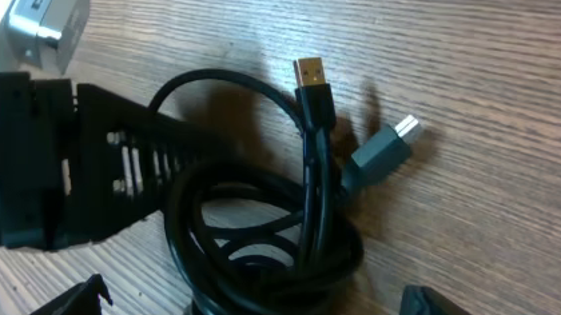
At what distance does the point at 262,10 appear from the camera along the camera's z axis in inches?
9.34

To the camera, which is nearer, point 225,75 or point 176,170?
point 176,170

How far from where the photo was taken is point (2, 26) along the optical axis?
17.8 centimetres

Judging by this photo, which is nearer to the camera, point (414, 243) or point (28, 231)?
point (28, 231)

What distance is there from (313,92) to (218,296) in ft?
0.287

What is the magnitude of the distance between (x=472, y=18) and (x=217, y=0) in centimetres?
14.3

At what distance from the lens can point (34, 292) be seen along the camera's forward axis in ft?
1.110

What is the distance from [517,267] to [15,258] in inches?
14.57

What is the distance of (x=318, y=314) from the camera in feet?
0.596

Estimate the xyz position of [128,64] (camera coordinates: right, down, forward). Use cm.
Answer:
(-10.6, -6.5, 29.4)

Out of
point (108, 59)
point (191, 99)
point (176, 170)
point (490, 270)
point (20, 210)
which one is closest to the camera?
point (20, 210)

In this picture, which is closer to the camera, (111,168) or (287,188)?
(111,168)

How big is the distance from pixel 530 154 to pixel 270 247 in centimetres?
12.4

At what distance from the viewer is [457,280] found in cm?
17.9

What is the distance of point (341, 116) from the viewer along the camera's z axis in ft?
0.688

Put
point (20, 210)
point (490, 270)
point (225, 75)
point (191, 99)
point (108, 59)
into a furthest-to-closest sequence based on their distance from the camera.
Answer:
1. point (108, 59)
2. point (191, 99)
3. point (225, 75)
4. point (490, 270)
5. point (20, 210)

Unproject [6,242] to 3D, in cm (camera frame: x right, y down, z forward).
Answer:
(-9.5, 2.9, 14.4)

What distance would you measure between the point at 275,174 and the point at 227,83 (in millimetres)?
70

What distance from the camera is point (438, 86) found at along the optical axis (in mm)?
187

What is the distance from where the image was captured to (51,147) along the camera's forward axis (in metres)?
0.156

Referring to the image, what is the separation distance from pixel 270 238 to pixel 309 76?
8.5 cm

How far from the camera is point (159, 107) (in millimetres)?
260

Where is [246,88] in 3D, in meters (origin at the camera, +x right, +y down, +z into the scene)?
(-0.019, -0.038, 0.240)
